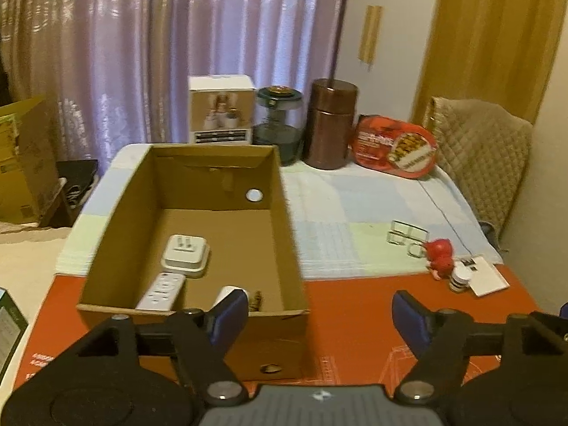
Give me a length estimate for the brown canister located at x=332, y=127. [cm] It's about 20.8 centimetres long.
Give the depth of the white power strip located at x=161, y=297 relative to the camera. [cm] I'd estimate 35.4 centimetres.
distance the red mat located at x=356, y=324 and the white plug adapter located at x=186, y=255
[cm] Roughly 25.4 centimetres in a straight line.
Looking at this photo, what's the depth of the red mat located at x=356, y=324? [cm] 42.5 centimetres, roughly.
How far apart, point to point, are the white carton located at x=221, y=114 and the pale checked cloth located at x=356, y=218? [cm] Around 34.0 centimetres, point to point.
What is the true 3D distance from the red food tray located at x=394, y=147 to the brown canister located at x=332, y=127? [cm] Best guess: 16.1 centimetres.
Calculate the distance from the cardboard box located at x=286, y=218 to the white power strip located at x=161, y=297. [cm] That's roughly 18.2 centimetres.
